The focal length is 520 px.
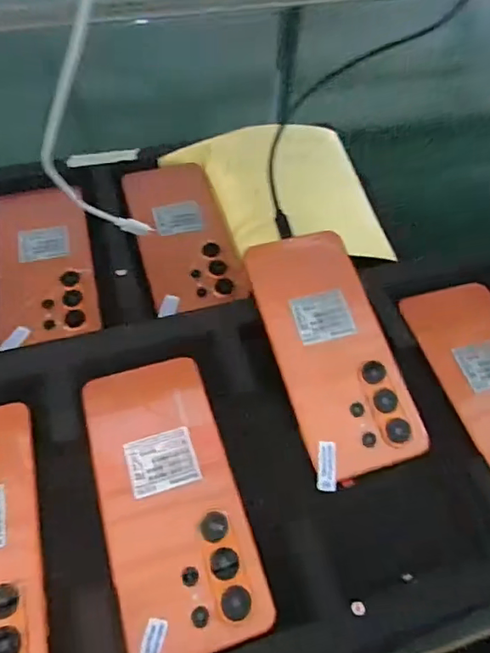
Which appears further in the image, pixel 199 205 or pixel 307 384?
pixel 199 205

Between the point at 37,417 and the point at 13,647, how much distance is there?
0.12 meters

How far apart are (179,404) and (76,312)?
0.13 metres

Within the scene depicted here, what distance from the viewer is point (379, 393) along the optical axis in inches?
13.57

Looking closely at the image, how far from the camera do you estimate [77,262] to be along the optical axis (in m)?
0.44

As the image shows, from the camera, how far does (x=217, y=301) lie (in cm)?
42.4

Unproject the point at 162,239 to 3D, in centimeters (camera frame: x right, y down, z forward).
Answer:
(-7.2, -7.6, 45.2)

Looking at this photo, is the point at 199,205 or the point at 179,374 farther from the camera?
the point at 199,205

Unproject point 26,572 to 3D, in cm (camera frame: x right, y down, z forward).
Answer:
(-11.7, 13.2, 28.4)

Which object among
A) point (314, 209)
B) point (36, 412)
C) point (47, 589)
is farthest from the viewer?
point (314, 209)

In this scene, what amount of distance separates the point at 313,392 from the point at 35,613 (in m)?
0.20

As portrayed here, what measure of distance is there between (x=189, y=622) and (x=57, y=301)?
0.830 feet

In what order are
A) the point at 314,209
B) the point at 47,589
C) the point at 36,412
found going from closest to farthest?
the point at 47,589
the point at 36,412
the point at 314,209

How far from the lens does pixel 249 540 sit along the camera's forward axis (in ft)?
0.98

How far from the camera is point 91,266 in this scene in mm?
435

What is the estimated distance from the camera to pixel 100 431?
1.076ft

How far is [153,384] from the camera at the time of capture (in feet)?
1.15

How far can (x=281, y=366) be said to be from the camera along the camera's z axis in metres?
0.35

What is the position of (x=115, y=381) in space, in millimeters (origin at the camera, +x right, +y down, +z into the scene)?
(-86, 36, 347)

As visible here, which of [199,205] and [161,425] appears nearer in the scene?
[161,425]

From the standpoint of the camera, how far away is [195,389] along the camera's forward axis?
349 millimetres

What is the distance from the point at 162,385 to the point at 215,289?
110 millimetres

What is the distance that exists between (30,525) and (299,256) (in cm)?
24.2
